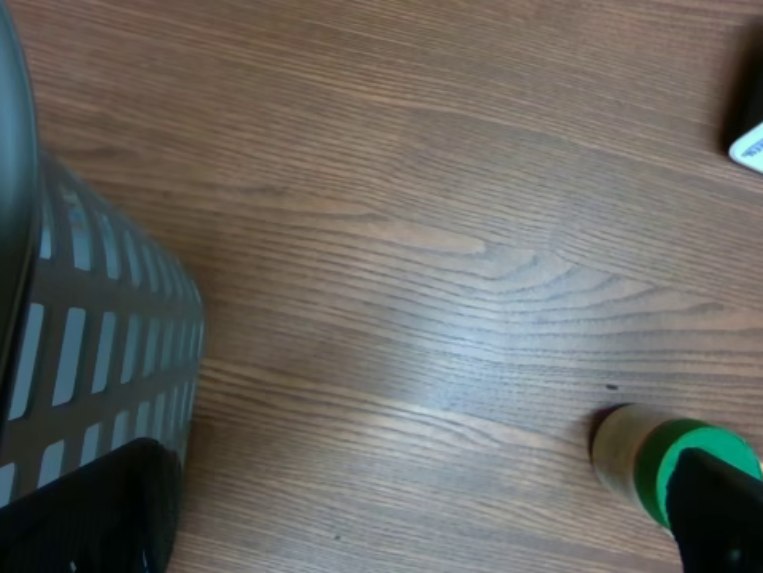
1. right of the claw: the grey slotted basket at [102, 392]? Reply YES or NO.
NO
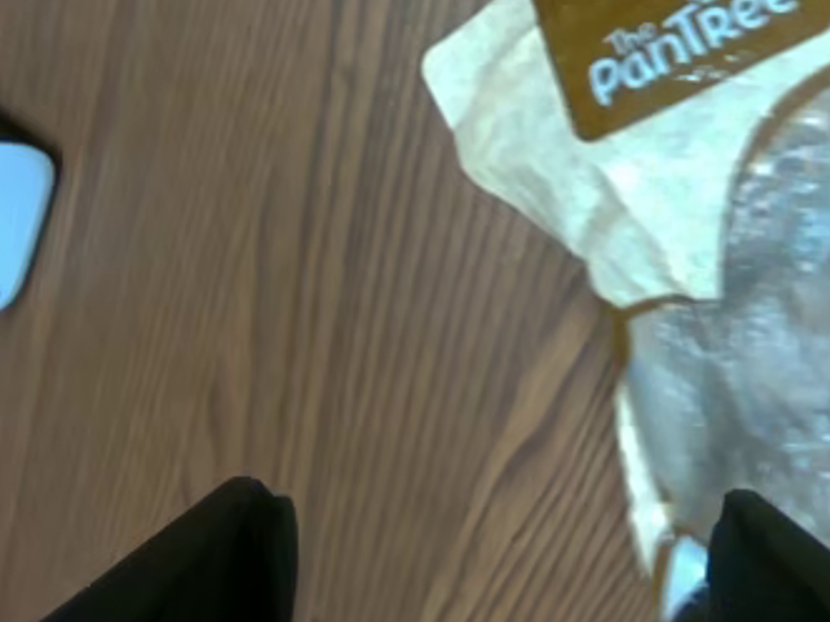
2. right of the claw: the cream snack packet? Reply YES or NO.
YES
